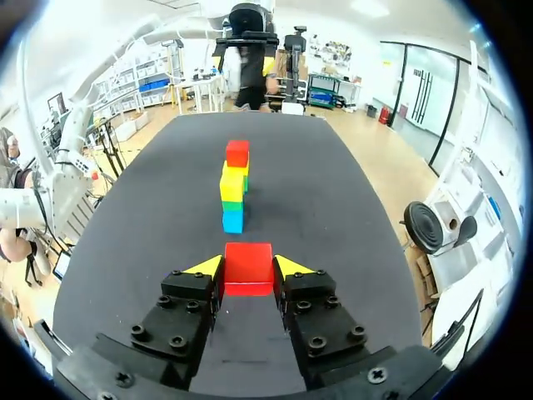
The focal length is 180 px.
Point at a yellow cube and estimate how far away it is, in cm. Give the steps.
Pixel: (231, 181)
Edges: (231, 171), (231, 201)
Span in the image = 201 - 171 = 30 px
True span ≈ 4.3 cm
Distance = focal length * true span / span in the image = 180 * 4.3 / 30 = 25.8 cm
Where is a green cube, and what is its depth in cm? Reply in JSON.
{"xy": [228, 206], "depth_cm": 26.3}
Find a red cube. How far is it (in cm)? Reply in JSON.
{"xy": [237, 149], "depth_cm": 24.6}
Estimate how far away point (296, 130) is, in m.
0.583
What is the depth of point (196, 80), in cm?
194.4
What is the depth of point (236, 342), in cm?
16.0
